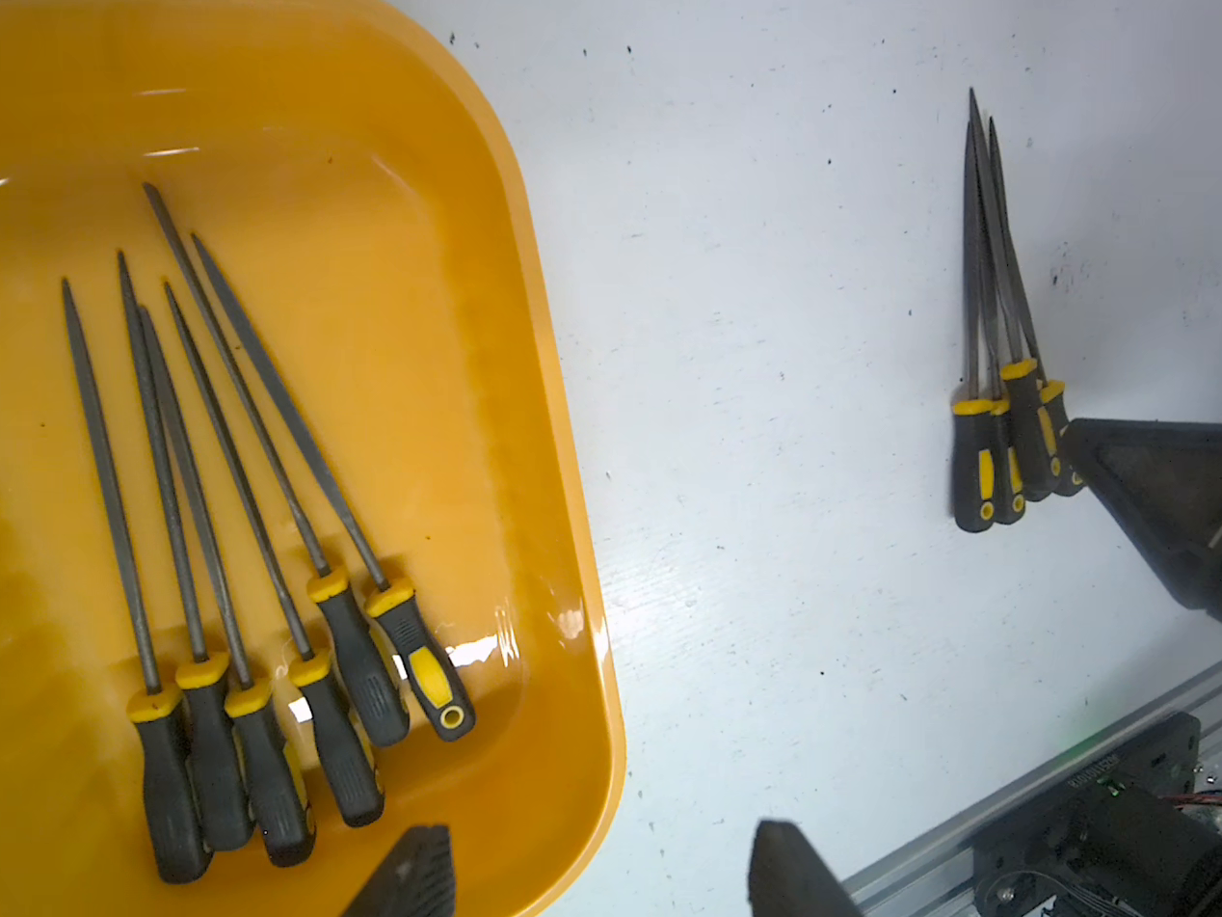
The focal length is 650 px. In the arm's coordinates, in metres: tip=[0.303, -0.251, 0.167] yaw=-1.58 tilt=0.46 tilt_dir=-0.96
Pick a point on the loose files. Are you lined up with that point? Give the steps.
Loose files: at (996, 459)
Going straight down, the gripper lands at: (445, 547)
Gap right in the image ~ 0.266 m
Gap up in the image ~ 0.016 m
Image right, in the arm's axes = (cos(yaw), sin(yaw)) = (cos(-1.58), sin(-1.58)) = (-0.009, -1.000)
Image up, in the arm's axes = (-sin(yaw), cos(yaw)) = (1.000, -0.009)
Move = gap right * image right + gap up * image up = 0.266 * (-0.009, -1.000) + 0.016 * (1.000, -0.009) = (0.014, -0.266) m
Target = tip + move = (0.303, -0.251) + (0.014, -0.266) = (0.317, -0.517) m
Length of the move = sqrt(0.014**2 + (-0.266)**2) = 0.266 m
Lined up (within 0.02 m)? 0.266 >= 0.02, so no
